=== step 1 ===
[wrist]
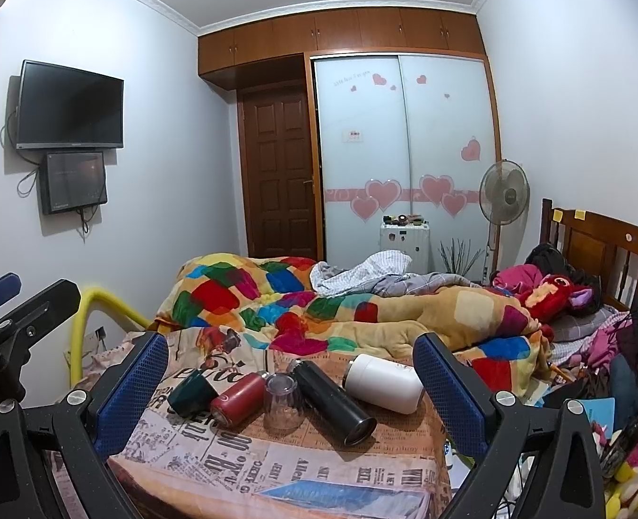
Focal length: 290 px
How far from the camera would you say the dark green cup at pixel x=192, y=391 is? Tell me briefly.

0.4 m or so.

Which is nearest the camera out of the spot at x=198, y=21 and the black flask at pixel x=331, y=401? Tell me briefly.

Closer: the black flask at pixel x=331, y=401

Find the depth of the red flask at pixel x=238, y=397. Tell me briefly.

Estimated at 0.4 m.

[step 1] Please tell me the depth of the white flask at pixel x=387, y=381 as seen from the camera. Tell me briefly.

Looks like 0.4 m.

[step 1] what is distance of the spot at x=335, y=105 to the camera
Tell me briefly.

It's roughly 2.1 m from the lens.

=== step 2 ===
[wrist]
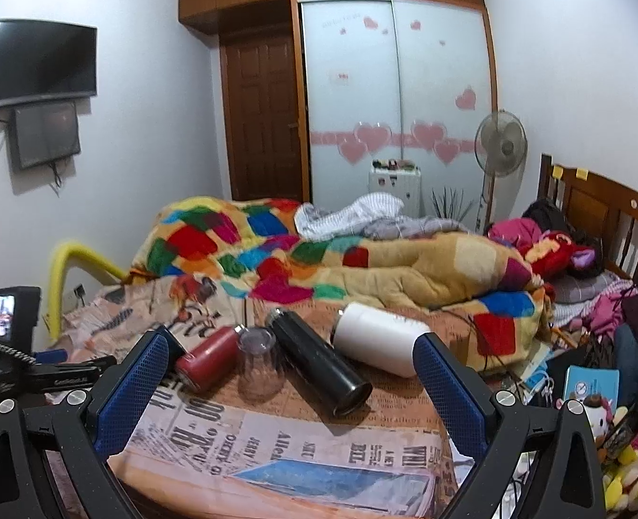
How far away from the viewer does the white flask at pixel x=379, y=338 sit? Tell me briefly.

Roughly 0.4 m from the viewpoint.

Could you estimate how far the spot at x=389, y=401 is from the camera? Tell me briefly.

0.4 m from the camera.

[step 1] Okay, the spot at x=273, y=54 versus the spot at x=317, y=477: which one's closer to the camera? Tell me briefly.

Going with the spot at x=317, y=477.

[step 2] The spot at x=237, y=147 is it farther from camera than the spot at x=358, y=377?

yes

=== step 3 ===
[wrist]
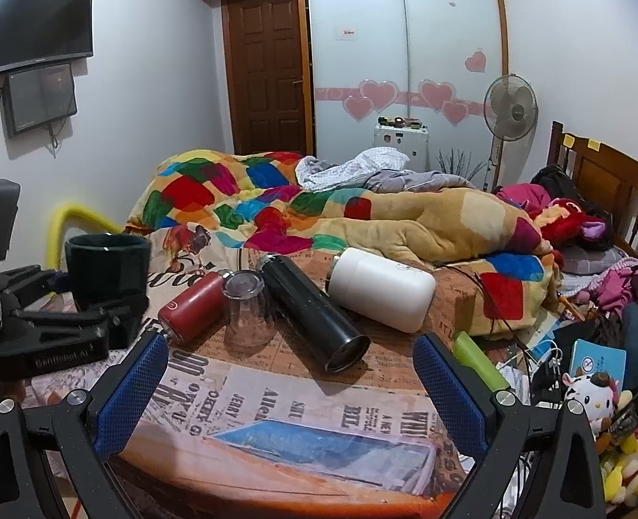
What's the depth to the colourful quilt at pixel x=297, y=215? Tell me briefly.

The camera is 0.8 m from the colourful quilt at pixel x=297, y=215.

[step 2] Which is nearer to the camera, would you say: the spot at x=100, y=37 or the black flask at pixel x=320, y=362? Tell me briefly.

I'd say the black flask at pixel x=320, y=362.

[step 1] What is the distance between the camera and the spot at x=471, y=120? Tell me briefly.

That's 1.9 m.

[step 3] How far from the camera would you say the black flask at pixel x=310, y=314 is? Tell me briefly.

Depth: 0.3 m.

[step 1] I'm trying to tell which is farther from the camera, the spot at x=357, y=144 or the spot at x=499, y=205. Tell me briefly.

That's the spot at x=357, y=144.

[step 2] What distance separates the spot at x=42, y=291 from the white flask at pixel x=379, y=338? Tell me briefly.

Estimated: 1.4 m.

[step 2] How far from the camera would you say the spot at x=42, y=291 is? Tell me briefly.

0.9 m or so.

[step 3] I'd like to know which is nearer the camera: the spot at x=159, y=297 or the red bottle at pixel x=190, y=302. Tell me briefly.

Should be the red bottle at pixel x=190, y=302.

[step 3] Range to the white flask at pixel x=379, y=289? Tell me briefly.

Estimated at 0.3 m.

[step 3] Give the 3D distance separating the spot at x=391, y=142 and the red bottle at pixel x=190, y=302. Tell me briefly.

About 1.7 m.

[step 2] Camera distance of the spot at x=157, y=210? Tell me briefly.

Roughly 1.8 m from the viewpoint.

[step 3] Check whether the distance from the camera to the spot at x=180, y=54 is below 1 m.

no

